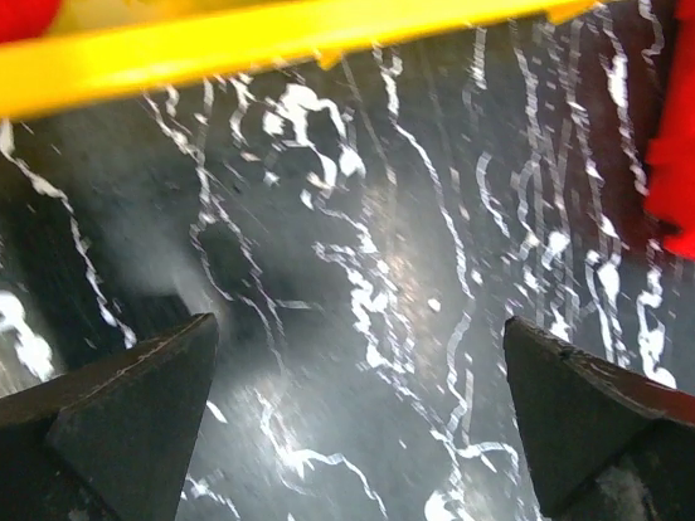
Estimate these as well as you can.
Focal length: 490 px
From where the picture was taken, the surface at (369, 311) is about 206 millimeters away.
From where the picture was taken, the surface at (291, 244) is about 189 millimeters away.
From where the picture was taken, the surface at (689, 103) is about 270 millimeters away.
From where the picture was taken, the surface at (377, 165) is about 203 millimeters away.
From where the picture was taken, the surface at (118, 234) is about 163 millimeters away.
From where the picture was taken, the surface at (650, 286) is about 290 millimeters away.
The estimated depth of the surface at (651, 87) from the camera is 280 millimeters.
